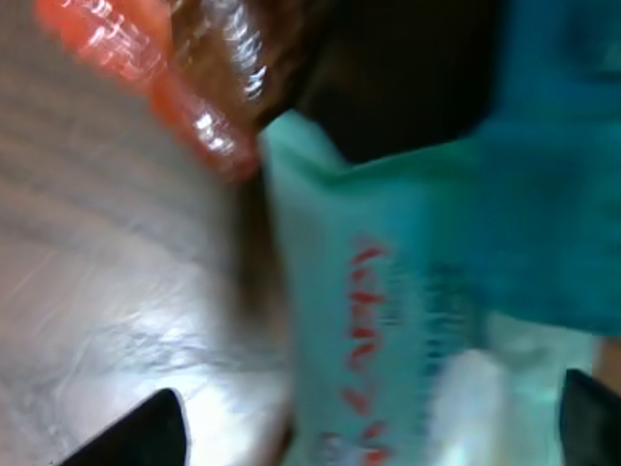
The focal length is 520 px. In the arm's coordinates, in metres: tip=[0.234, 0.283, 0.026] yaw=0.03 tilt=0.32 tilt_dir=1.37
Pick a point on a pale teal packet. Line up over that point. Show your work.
Pale teal packet: pixel (393, 336)
Spot straight below the gripper: (354, 419)
Error right in the picture ≈ 0.007 m
Error up in the picture ≈ 0.016 m
Picture right, in the arm's axes = (cos(yaw), sin(yaw)) = (cos(0.03), sin(0.03)) = (1.000, 0.030)
Picture up, in the arm's axes = (-sin(yaw), cos(yaw)) = (-0.030, 1.000)
Move = error right × picture right + error up × picture up = 0.007 × (1.000, 0.030) + 0.016 × (-0.030, 1.000) = (0.007, 0.016) m
New position = tip + move = (0.234, 0.283) + (0.007, 0.016) = (0.241, 0.299) m
Length of the move = √(0.007² + 0.016²) = 0.017 m
Lined up to begin with (within 0.02 m)? 0.017 < 0.02, so yes
